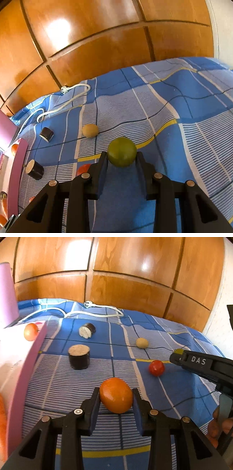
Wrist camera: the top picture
Query: Find the depth of point (x=48, y=107).
(A) 36cm (B) 16cm (C) 24cm
Result: A
Query: Estimate the real-world distance between the green fruit seen at (x=122, y=151) and point (x=48, y=107).
(A) 79cm (B) 37cm
Result: B
Query: Tell me how far into the scene point (x=65, y=58) sits, measured from the camera.
(A) 7cm (B) 34cm (C) 16cm
Result: B
Query: Report the depth value at the green fruit seen at (x=122, y=151).
(A) 22cm (B) 5cm (C) 11cm
Result: C
Query: Can you estimate how far point (x=59, y=158) is from point (x=79, y=131)?
(A) 2cm (B) 7cm (C) 4cm (D) 1cm
Result: B
Query: Estimate how far from the lens point (x=89, y=140) is.
(A) 19cm (B) 39cm
Result: A
